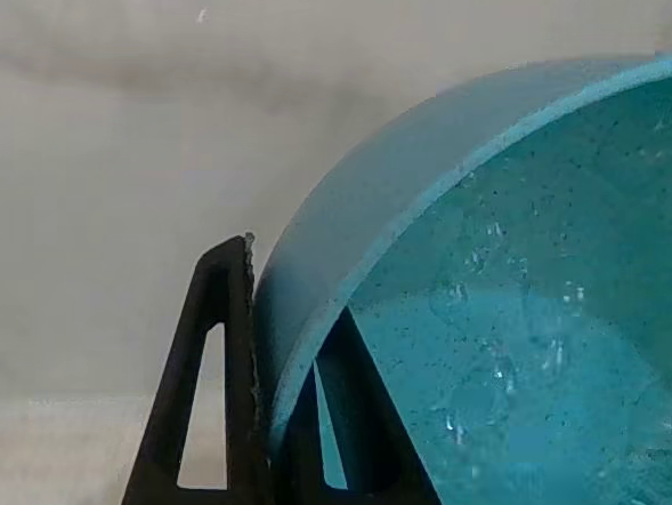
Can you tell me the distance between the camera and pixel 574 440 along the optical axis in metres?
0.17

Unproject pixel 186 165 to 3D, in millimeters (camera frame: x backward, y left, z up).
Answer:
(-384, 79, 46)

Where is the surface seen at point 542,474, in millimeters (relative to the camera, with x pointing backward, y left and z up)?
(-168, -43, -48)

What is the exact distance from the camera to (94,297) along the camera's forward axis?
40.0 centimetres

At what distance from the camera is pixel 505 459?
6.61 inches

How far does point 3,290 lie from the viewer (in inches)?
14.70

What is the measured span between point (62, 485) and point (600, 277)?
0.38 m

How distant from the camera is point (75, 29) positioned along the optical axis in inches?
12.45

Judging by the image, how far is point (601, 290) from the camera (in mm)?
164

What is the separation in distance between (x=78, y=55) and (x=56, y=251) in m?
0.11

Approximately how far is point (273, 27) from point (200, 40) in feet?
0.11

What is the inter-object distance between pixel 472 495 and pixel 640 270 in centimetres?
5.7

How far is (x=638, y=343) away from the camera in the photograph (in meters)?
0.17

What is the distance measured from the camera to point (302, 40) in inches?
13.88

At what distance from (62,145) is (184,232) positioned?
0.08 m

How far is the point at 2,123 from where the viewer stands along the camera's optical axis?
0.33 meters

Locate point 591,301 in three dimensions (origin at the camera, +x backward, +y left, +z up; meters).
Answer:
(-0.165, -0.051, -0.010)

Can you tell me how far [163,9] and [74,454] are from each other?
0.28 metres
